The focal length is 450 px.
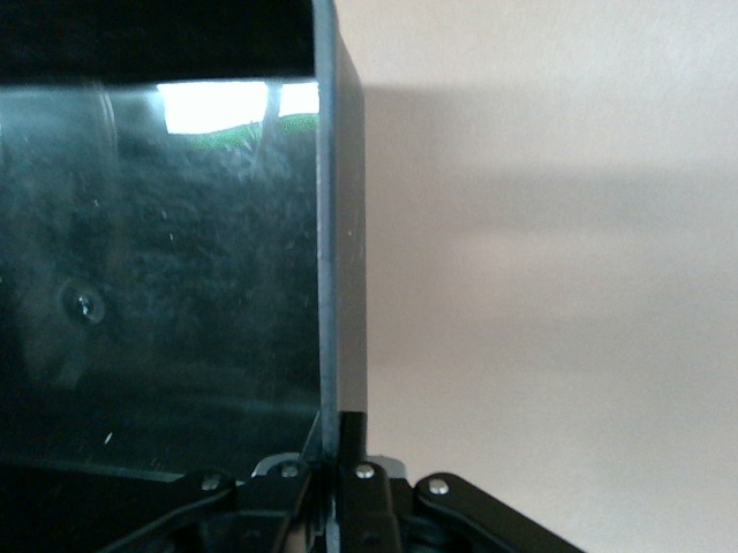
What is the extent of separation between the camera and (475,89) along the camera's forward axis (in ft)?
0.710

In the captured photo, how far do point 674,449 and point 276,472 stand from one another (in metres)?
0.280

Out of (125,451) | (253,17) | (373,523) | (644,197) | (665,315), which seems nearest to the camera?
(373,523)

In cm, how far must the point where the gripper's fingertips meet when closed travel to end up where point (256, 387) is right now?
11.0

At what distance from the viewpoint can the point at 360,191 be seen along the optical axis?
6.55 inches

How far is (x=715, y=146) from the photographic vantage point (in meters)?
0.222

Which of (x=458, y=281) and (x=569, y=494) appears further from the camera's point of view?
(x=569, y=494)

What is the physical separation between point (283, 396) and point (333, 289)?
0.159m

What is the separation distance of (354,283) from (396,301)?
10.3 centimetres

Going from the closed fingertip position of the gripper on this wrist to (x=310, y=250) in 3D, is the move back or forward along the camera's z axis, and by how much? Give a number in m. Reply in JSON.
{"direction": "forward", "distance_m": 0.073}

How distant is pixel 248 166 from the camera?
0.748ft

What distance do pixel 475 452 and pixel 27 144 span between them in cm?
31.8

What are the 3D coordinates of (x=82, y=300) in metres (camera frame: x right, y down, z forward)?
(-0.171, 0.013, 0.262)

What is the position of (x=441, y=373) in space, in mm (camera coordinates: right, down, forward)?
(41, 57, 268)

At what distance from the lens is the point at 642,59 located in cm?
21.0

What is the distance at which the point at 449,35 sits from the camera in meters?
0.209

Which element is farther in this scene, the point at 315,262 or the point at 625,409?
the point at 625,409

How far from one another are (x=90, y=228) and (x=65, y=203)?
0.064 ft

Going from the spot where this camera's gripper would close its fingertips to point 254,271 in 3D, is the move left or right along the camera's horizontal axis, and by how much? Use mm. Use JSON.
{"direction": "left", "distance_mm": 53}

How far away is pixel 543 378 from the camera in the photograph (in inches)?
10.54

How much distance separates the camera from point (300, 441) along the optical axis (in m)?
0.261

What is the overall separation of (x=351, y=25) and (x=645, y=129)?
15.3 centimetres

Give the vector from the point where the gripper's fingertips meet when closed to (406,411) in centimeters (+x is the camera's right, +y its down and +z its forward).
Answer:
(3.2, 2.3, 11.3)

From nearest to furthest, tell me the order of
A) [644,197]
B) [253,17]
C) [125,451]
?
[253,17], [644,197], [125,451]

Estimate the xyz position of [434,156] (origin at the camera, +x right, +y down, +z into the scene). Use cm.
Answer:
(3.2, -6.2, 22.7)

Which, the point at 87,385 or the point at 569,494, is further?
the point at 569,494

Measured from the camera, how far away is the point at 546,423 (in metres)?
0.278
